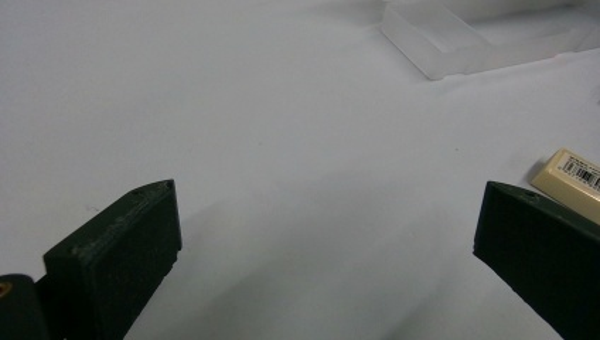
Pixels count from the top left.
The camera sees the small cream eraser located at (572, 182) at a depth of 13.9 cm.
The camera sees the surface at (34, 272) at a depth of 11.5 cm.
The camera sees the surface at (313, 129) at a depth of 16.9 cm.
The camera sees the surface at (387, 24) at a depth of 23.4 cm.
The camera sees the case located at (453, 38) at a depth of 23.9 cm.
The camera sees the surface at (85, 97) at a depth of 17.7 cm.
